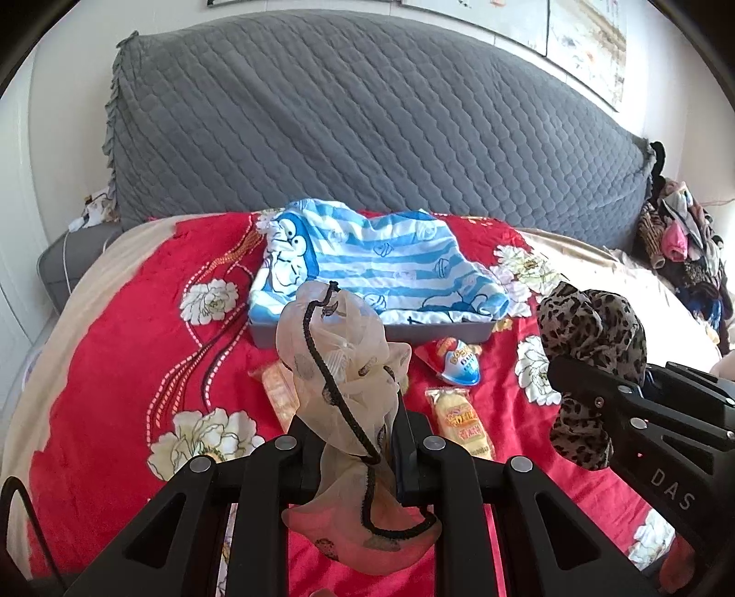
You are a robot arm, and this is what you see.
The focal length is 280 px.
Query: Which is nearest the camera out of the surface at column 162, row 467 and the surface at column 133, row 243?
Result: surface at column 162, row 467
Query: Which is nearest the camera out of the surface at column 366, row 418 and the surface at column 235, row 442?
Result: surface at column 366, row 418
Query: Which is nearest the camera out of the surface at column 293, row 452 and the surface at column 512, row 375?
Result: surface at column 293, row 452
